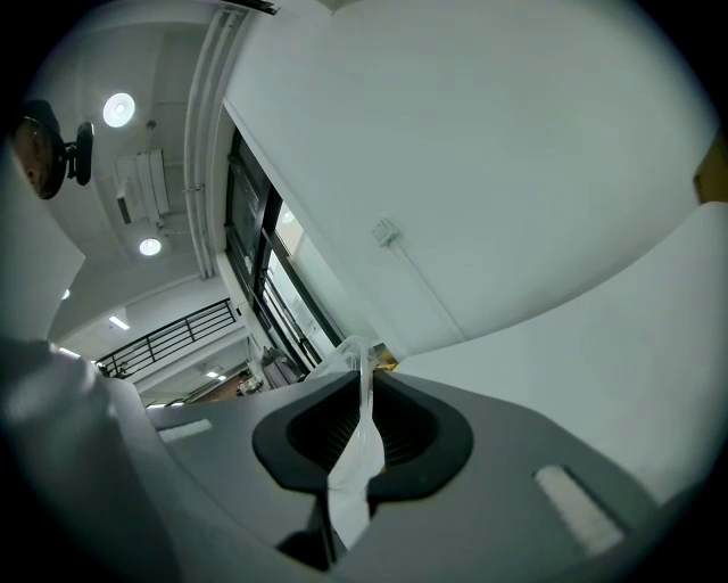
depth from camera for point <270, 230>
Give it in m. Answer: 1.982 m
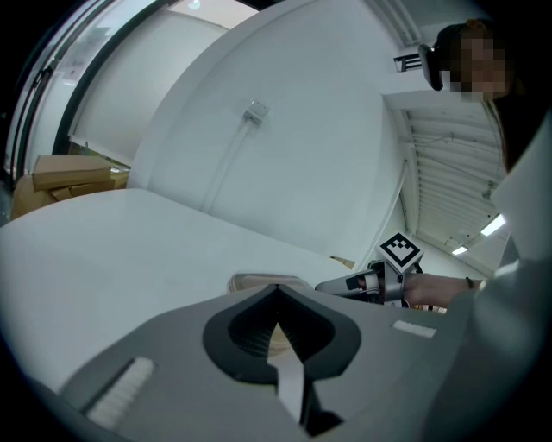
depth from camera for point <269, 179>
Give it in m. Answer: 0.629 m
